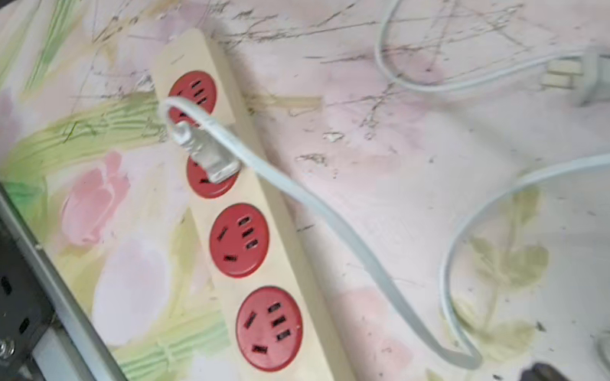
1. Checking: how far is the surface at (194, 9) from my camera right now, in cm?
36.9 cm
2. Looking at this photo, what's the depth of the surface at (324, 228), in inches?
11.9 in
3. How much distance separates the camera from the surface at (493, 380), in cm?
25.8 cm
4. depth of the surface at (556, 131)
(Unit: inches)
10.4 in
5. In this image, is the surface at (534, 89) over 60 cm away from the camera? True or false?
False
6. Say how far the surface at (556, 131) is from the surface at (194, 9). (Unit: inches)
10.0 in
